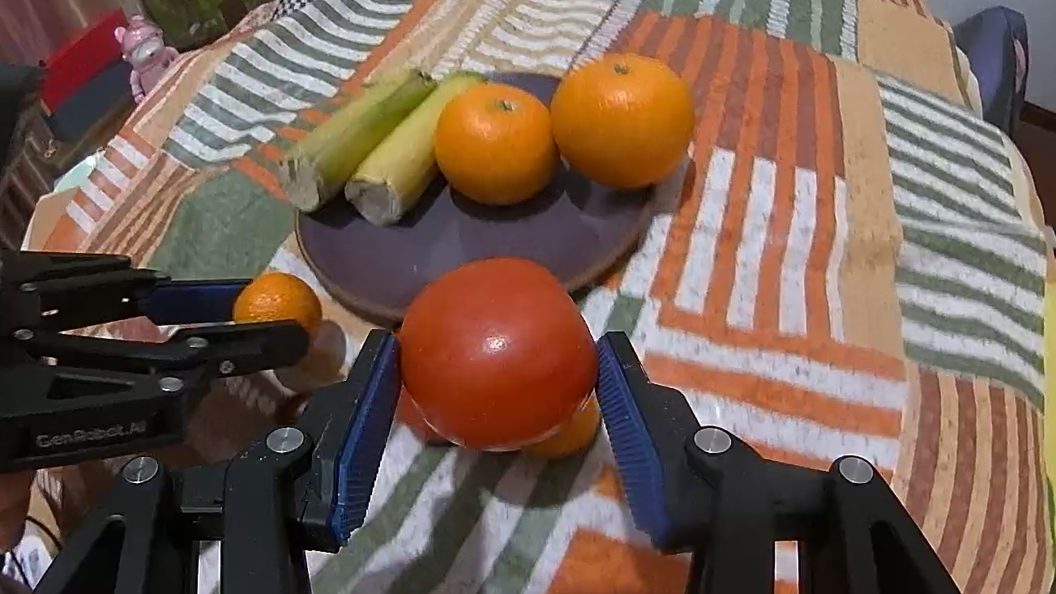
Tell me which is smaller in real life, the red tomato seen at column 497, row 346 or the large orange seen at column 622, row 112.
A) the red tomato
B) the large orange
A

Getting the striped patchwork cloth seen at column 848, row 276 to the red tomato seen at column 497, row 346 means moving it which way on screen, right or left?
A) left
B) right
A

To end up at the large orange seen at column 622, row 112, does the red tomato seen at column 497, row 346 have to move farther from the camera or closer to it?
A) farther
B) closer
A

